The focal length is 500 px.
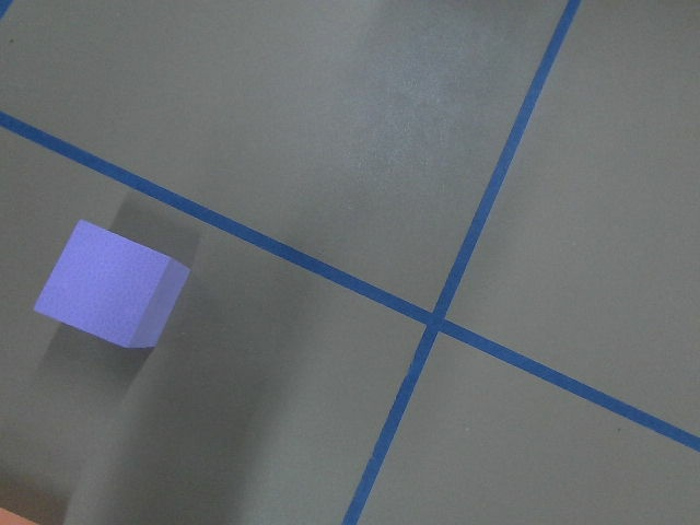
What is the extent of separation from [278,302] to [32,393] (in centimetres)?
18.0

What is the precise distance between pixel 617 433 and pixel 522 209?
188 millimetres

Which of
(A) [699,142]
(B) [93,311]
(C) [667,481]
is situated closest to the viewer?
(B) [93,311]

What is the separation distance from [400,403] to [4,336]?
0.28 metres

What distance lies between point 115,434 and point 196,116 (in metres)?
0.24

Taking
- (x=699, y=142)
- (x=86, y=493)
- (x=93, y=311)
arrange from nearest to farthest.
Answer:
(x=93, y=311) < (x=86, y=493) < (x=699, y=142)

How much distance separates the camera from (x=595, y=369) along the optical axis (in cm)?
39.3

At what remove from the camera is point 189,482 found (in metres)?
0.35

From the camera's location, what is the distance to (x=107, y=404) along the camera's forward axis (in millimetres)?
353

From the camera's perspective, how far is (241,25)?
401 millimetres

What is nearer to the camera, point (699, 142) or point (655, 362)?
point (655, 362)

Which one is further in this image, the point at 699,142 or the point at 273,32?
the point at 699,142

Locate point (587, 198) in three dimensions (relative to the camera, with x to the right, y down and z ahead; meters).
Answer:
(0.194, -0.051, 0.412)

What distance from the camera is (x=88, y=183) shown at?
0.37 meters

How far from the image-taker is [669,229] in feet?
1.36

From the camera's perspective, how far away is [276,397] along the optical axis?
14.38 inches

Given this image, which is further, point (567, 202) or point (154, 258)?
point (567, 202)

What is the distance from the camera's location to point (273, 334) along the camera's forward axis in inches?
14.62

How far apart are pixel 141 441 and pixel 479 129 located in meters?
0.35

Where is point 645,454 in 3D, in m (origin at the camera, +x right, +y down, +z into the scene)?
(0.228, 0.150, 0.388)

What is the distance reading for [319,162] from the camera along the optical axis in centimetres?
39.3

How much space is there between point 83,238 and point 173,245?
0.234ft

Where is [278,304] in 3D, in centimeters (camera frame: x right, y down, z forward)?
(-5.3, 3.3, 37.5)
